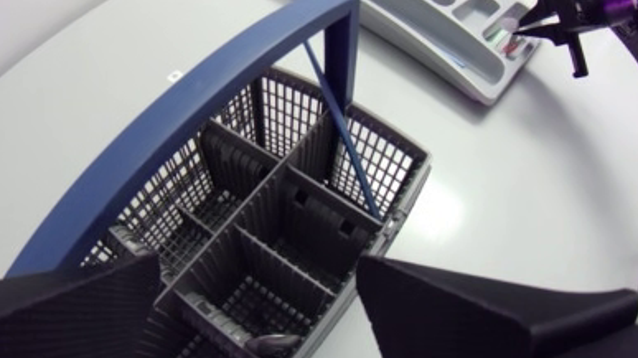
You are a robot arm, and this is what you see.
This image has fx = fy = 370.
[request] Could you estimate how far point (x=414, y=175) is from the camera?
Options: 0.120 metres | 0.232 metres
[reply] 0.232 metres
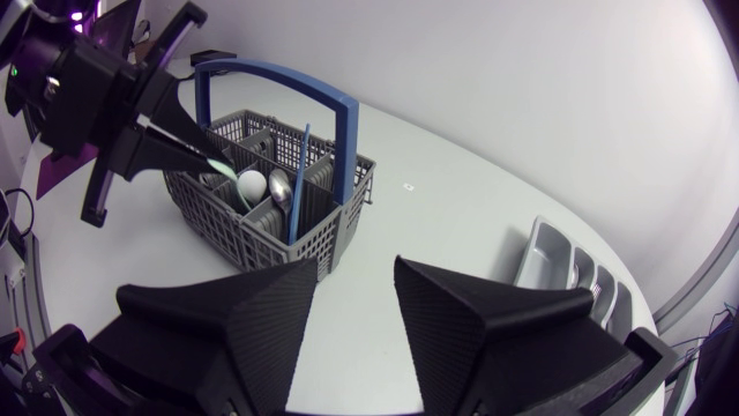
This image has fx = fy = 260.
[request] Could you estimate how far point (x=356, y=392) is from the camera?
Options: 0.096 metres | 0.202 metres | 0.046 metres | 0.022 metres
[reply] 0.202 metres
